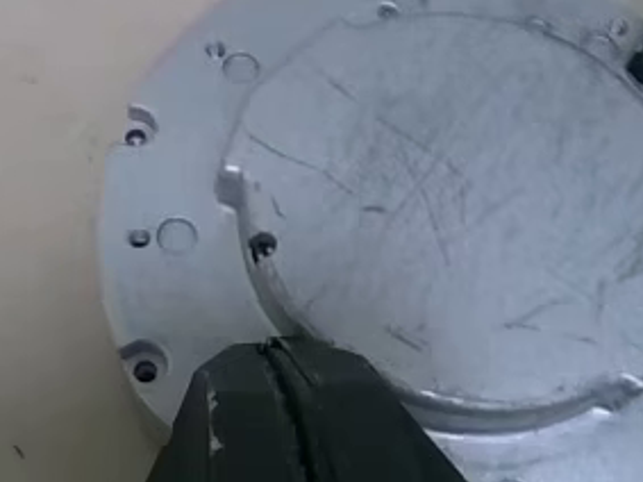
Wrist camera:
[request] Tell me the distance from the viewpoint to the spot at pixel (498, 326). Use cm. Round it.
[reply] Roughly 12 centimetres.
[request] Let me check the distance from the spot at pixel (55, 35) to the lid at (469, 198). Use cm. Round it.
[reply] My estimate is 9 centimetres.
[request] How far off is the lid at (469, 198) from whoever took this picture in cm? Round it.
[reply] Depth: 12 centimetres.
